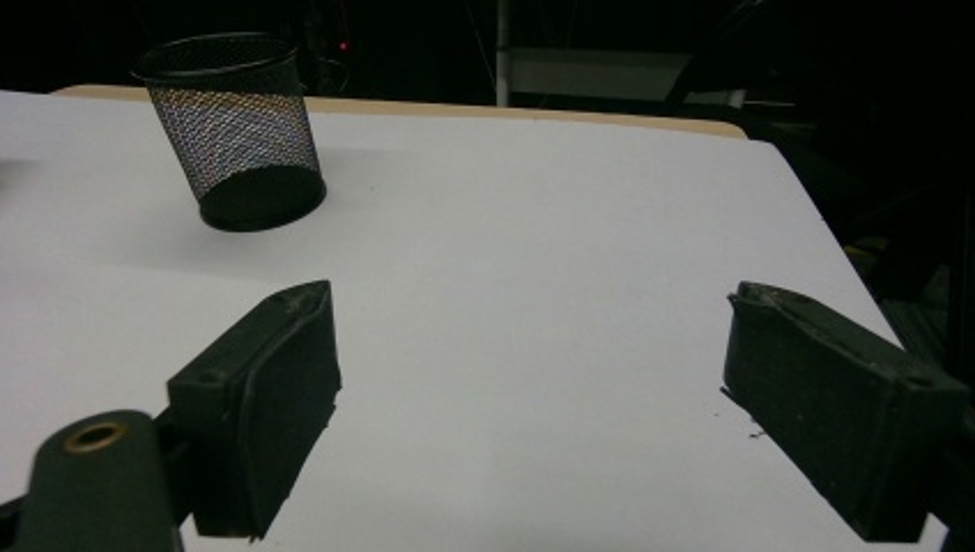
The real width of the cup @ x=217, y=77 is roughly 3.0 in.
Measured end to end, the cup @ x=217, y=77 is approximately 5.0 in.
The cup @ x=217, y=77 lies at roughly 10.1 in from the camera.
